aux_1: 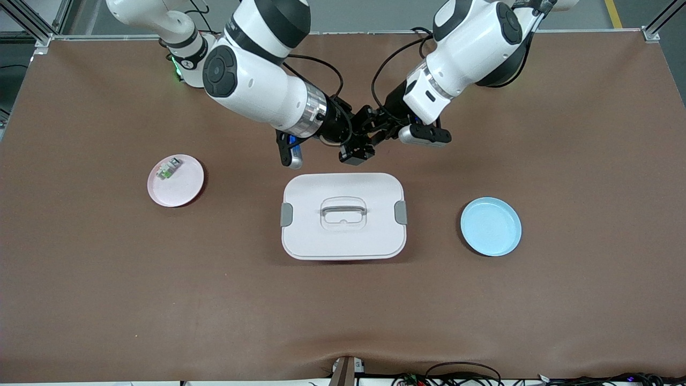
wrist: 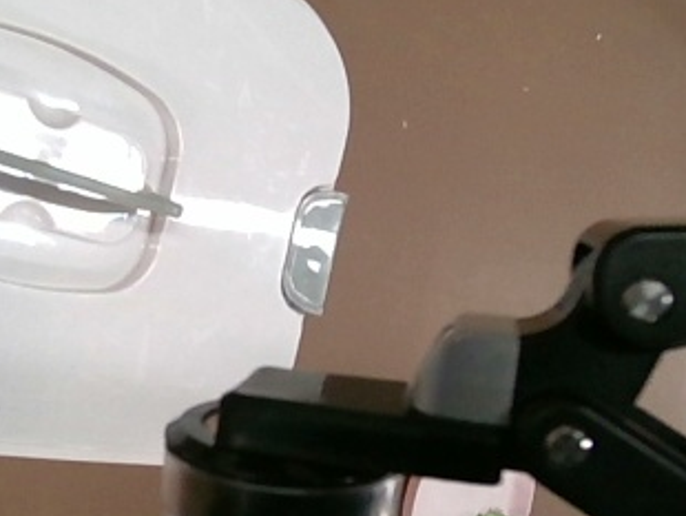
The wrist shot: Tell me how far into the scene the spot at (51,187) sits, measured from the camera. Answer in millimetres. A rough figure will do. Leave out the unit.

341

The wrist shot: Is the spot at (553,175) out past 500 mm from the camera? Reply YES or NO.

YES

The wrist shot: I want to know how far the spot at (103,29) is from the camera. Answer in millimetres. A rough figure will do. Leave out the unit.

352

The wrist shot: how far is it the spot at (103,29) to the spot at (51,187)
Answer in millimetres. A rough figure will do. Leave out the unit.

68

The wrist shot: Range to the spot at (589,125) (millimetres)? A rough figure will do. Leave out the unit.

886

